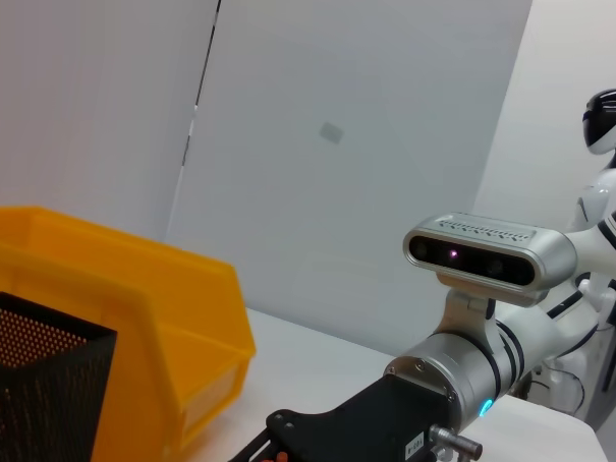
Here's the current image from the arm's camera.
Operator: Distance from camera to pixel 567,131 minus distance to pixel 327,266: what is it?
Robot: 1.459m.
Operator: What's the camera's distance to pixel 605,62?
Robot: 2.250m.
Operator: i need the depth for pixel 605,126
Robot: 1.908m.
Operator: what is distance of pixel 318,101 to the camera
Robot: 0.817m.
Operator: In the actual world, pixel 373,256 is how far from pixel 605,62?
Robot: 1.853m.
